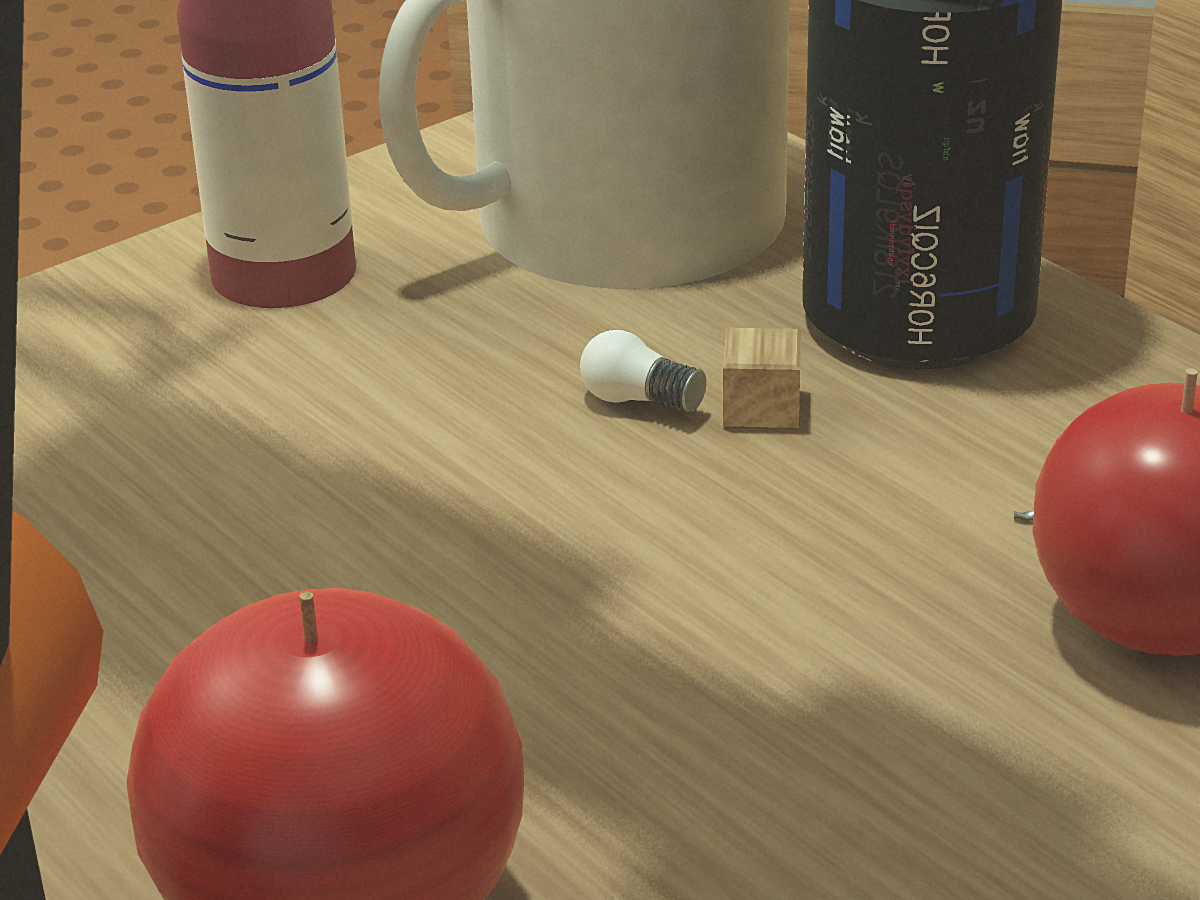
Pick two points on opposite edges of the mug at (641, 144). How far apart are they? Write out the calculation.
Actual span ≈ 11.8 cm
Opposite edges: (386, 144), (786, 144)
Apparent span = 786 - 386 = 400 px
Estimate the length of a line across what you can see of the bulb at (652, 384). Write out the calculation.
Actual span ≈ 3.4 cm
Opposite edges: (584, 350), (697, 406)
Apparent span = √((697 - 584)² + (406 - 350)²) = 126 px
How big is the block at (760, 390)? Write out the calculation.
Actual span ≈ 2.6 cm
Opposite edges: (760, 427), (762, 328)
Apparent span = √((762 - 760)² + (427 - 328)²) = 99 px
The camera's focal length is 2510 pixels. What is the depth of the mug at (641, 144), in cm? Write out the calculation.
Depth = focal length · actual span / apparent span = 2510 · 11.8 / 400 = 74.0 cm
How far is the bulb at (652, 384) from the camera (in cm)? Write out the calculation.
Depth = focal length · actual span / apparent span = 2510 · 3.4 / 126 = 67.7 cm
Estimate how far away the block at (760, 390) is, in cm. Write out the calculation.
Depth = focal length · actual span / apparent span = 2510 · 2.6 / 99 = 65.9 cm
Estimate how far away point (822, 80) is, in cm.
64.2
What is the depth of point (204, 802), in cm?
45.6
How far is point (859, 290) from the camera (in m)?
0.662
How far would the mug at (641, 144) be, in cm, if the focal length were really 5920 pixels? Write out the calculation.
Depth = focal length · actual span / apparent span = 5920 · 11.8 / 400 = 174.6 cm
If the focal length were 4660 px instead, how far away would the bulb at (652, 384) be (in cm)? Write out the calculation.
Depth = focal length · actual span / apparent span = 4660 · 3.4 / 126 = 125.7 cm
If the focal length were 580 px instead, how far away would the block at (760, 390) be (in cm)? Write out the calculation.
Depth = focal length · actual span / apparent span = 580 · 2.6 / 99 = 15.2 cm
